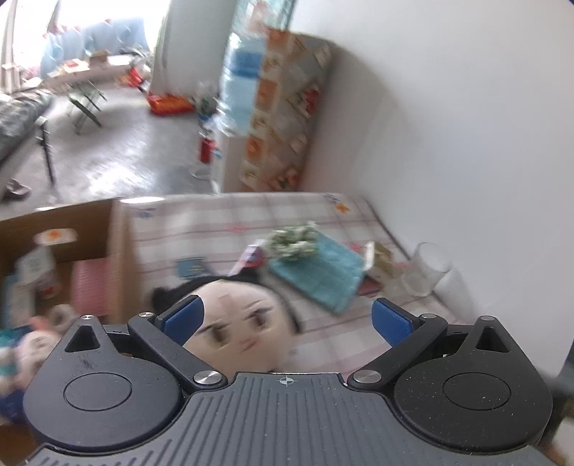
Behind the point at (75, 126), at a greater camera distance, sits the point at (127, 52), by 72cm.
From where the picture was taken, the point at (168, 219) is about 45cm away.
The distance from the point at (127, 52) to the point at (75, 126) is 149cm.
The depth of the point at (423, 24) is 39cm.
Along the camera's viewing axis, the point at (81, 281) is 30cm out.
